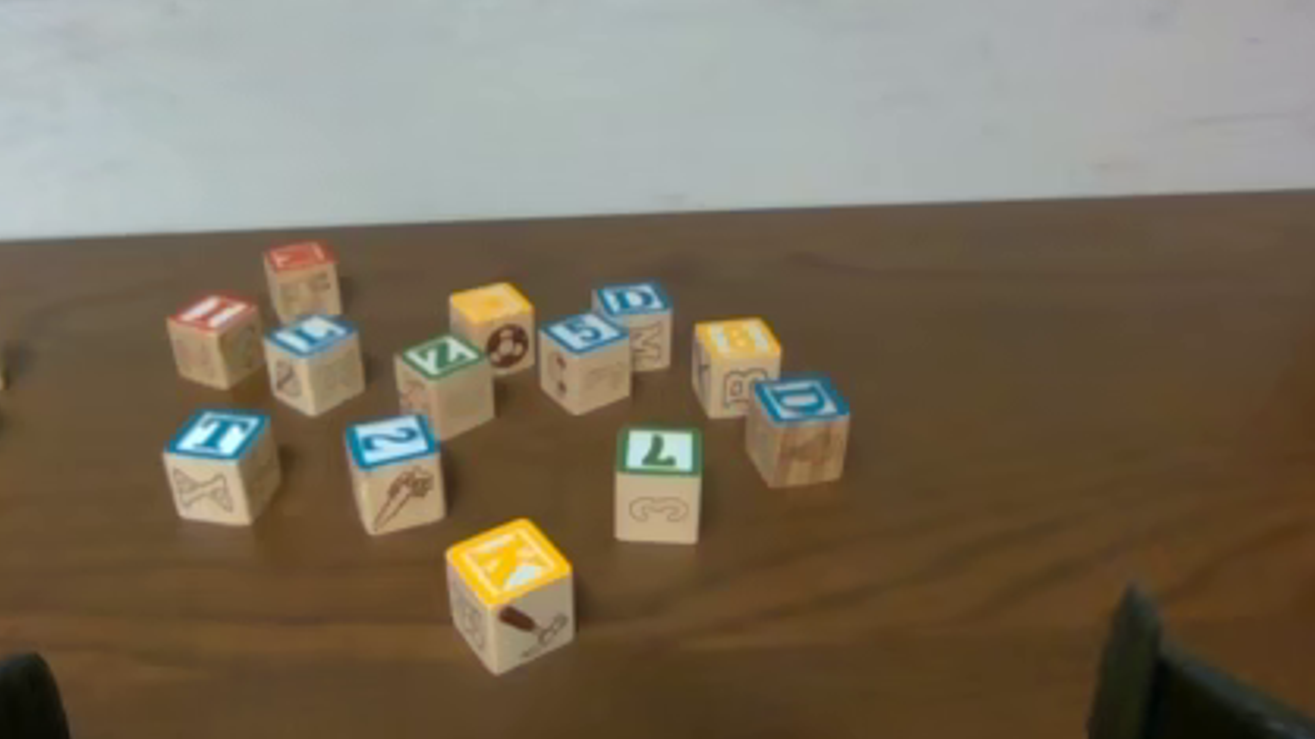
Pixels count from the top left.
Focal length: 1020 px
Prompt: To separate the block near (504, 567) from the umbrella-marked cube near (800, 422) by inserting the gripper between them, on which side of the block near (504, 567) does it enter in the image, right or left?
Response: right

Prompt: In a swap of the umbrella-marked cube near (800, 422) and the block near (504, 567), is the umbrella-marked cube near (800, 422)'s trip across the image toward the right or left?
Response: left

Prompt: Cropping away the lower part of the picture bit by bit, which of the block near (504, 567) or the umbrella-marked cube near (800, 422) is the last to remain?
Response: the umbrella-marked cube

